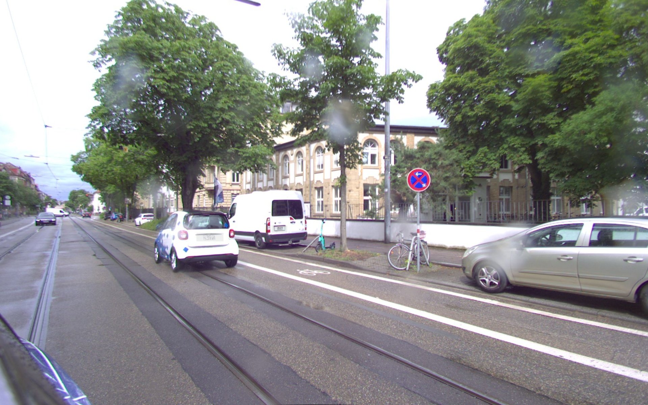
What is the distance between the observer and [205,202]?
2112 inches

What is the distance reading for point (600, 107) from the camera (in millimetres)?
13463

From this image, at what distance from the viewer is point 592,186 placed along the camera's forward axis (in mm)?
15563

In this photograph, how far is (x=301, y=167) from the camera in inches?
1262

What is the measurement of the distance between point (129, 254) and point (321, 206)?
738 inches

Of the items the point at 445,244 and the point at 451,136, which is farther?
the point at 451,136

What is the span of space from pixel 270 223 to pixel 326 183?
49.8 ft

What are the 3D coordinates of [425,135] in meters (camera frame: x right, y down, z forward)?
(8.56, -5.14, 27.10)

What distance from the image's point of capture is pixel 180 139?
81.3 ft

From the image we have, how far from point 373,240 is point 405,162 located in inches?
275

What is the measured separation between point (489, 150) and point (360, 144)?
1158 cm

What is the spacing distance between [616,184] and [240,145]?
65.1 feet

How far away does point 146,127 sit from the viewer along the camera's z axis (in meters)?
29.2

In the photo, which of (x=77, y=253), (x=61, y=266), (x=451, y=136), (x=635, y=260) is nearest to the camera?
(x=635, y=260)

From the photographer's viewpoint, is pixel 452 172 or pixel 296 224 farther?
pixel 452 172

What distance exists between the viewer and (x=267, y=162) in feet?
76.5

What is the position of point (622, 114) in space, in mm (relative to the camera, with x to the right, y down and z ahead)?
(11687, -3245, 12959)

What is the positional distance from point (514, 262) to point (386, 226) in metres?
8.51

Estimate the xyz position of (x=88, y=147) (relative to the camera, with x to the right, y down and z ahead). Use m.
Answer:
(-41.46, -9.33, 60.66)

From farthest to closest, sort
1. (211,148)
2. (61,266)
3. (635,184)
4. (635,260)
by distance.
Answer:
(211,148), (635,184), (61,266), (635,260)

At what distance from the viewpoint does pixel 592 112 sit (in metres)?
14.5

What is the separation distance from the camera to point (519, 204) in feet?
92.7
